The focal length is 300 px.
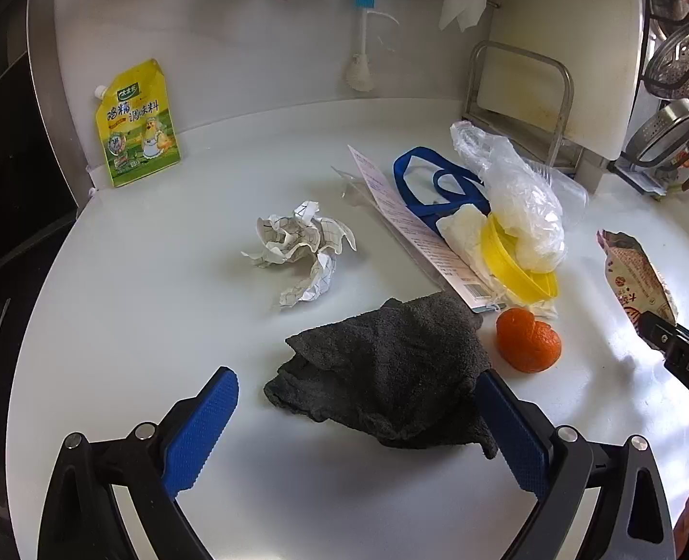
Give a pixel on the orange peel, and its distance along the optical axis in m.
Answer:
(528,340), 0.138 m

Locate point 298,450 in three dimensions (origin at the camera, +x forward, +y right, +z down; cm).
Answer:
(13.0, -2.4, 8.6)

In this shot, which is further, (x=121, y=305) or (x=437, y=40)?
(x=437, y=40)

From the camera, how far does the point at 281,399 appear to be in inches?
5.58

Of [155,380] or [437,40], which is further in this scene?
[437,40]

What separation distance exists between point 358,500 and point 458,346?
88mm

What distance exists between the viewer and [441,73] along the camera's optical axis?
0.396 m

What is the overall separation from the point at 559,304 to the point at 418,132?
1.097 feet

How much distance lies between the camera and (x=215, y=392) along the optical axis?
91 mm

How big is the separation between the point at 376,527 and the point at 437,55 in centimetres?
57.5

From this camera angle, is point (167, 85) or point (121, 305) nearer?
point (121, 305)

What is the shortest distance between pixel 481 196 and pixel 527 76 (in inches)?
9.81

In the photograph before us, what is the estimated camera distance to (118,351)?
166mm

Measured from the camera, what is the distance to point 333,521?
105 mm

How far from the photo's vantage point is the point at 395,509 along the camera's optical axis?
108 mm

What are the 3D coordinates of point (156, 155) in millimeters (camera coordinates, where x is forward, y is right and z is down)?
(345, -279, -185)

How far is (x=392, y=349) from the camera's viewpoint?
0.426 feet

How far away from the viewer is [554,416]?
0.424 ft

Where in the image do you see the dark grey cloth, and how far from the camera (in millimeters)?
[386, 374], 125 millimeters
